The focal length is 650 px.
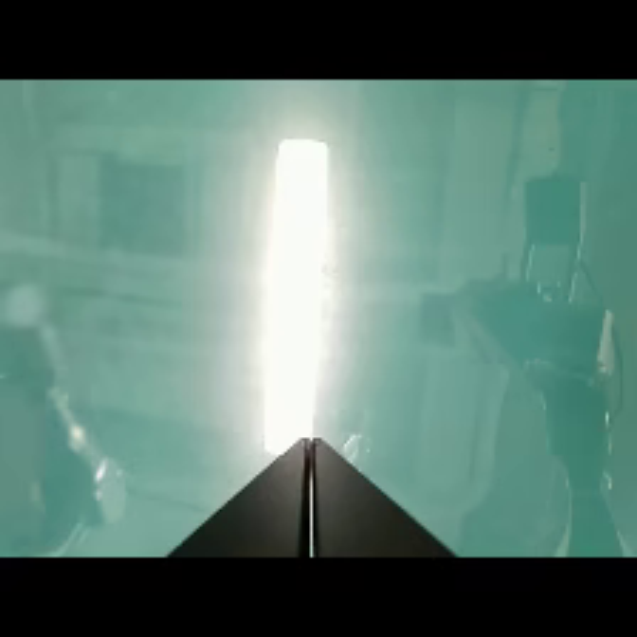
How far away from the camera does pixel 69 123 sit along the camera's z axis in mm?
327

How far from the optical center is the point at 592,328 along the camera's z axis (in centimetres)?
26.8

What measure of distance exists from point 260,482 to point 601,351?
193mm

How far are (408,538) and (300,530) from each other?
0.032 m

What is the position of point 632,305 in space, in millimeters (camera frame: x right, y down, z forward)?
(142, -19, 261)

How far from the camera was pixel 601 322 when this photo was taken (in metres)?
0.266

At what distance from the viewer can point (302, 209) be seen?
11.70 inches

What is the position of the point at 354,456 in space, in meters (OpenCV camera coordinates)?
(0.037, 0.049, 0.313)

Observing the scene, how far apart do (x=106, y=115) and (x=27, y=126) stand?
47 mm

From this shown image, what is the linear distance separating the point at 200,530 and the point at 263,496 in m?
0.018

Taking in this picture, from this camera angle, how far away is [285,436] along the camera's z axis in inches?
12.77

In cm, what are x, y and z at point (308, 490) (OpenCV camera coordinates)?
(0.7, 3.1, 14.6)

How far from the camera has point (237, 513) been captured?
0.121 meters

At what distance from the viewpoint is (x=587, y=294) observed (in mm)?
266

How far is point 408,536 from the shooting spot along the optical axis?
0.110 metres

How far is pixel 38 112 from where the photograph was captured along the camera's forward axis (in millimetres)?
331
